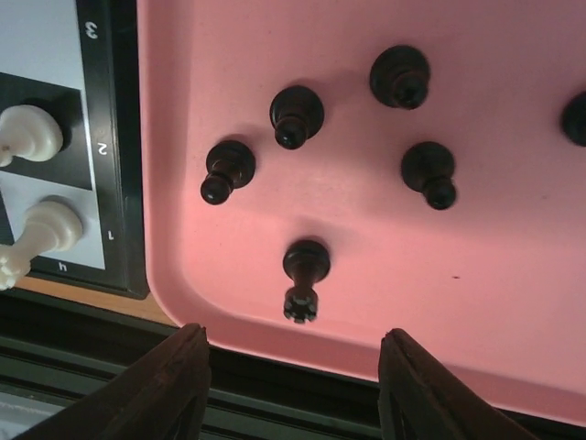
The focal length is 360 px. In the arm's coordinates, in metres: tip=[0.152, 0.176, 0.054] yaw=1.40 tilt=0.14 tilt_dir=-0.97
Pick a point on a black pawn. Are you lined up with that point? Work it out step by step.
Black pawn: pixel (231, 164)
Spot straight below the gripper: (304, 295)
Gap right in the picture ≈ -0.025 m
Gap up in the picture ≈ 0.037 m
Picture right, in the arm's axes = (cos(yaw), sin(yaw)) = (cos(1.40), sin(1.40)) = (0.170, 0.985)
Picture up, in the arm's axes = (-sin(yaw), cos(yaw)) = (-0.985, 0.170)
Move = gap right × picture right + gap up × picture up = -0.025 × (0.170, 0.985) + 0.037 × (-0.985, 0.170) = (-0.041, -0.018) m
New position = tip + move = (0.152, 0.176) + (-0.041, -0.018) = (0.111, 0.158) m
Length of the move = √((-0.041)² + (-0.018)²) = 0.045 m
Lined up (within 0.02 m)? 0.045 ≥ 0.02, so no
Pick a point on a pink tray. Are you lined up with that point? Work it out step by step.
Pink tray: pixel (481, 277)
Spot straight below the gripper: (304, 295)
Gap right in the picture ≈ 0.062 m
Gap up in the picture ≈ -0.008 m (measured parallel to the ground, though from here the point appears above the landing spot)
Picture right, in the arm's axes = (cos(yaw), sin(yaw)) = (cos(1.40), sin(1.40)) = (0.170, 0.985)
Picture up, in the arm's axes = (-sin(yaw), cos(yaw)) = (-0.985, 0.170)
Move = gap right × picture right + gap up × picture up = 0.062 × (0.170, 0.985) + (-0.008) × (-0.985, 0.170) = (0.018, 0.060) m
New position = tip + move = (0.152, 0.176) + (0.018, 0.060) = (0.170, 0.236) m
Length of the move = √(0.018² + 0.060²) = 0.063 m
Lined up (within 0.02 m)? 0.063 ≥ 0.02, so no
